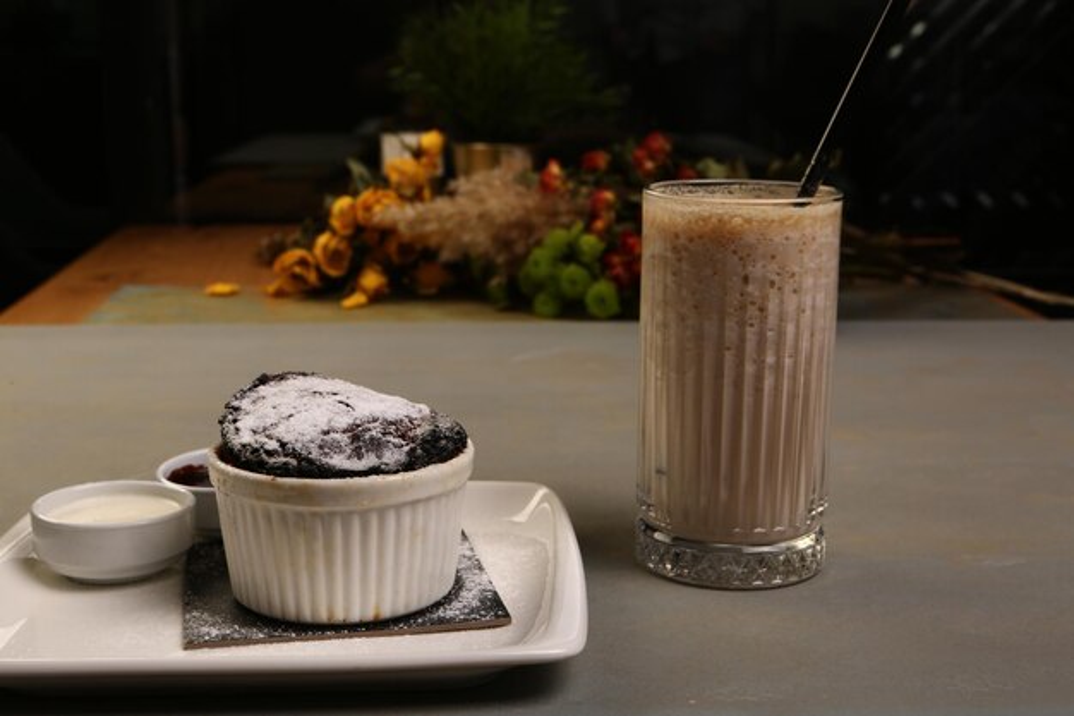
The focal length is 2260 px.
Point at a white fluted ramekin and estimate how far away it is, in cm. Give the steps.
Position in the image: (340, 541)
Endpoints: (223, 545), (457, 538)
Apparent size = sqrt((457 - 223)^2 + (545 - 538)^2) = 234 px
Real size ≈ 8.3 cm
Depth = focal length * real size / apparent size = 2260 * 8.3 / 234 = 80.2 cm
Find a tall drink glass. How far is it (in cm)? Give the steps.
Position in the image: (736, 380)
Endpoints: (730, 586), (740, 181)
Apparent size = sqrt((740 - 730)^2 + (586 - 181)^2) = 405 px
Real size ≈ 15.4 cm
Depth = focal length * real size / apparent size = 2260 * 15.4 / 405 = 85.9 cm
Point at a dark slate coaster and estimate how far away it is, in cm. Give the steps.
Position in the image: (253, 627)
Endpoints: (184, 610), (503, 606)
Apparent size = sqrt((503 - 184)^2 + (610 - 606)^2) = 319 px
Real size ≈ 11.5 cm
Depth = focal length * real size / apparent size = 2260 * 11.5 / 319 = 81.5 cm
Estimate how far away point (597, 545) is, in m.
0.921
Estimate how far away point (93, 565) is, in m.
0.836
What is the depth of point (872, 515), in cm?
96.3
